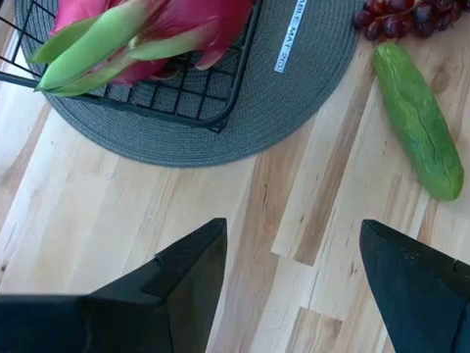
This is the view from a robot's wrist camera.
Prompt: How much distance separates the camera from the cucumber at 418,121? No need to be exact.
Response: Roughly 28 cm.

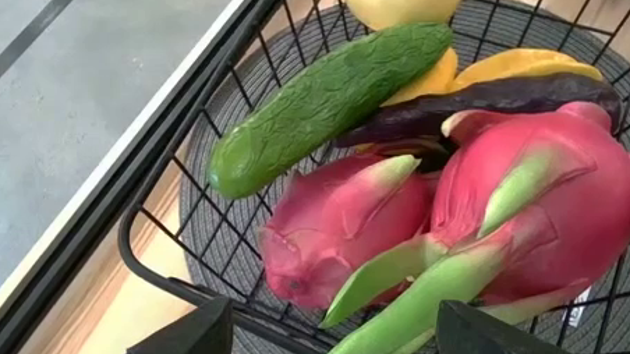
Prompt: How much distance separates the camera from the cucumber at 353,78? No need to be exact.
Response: Roughly 24 cm.

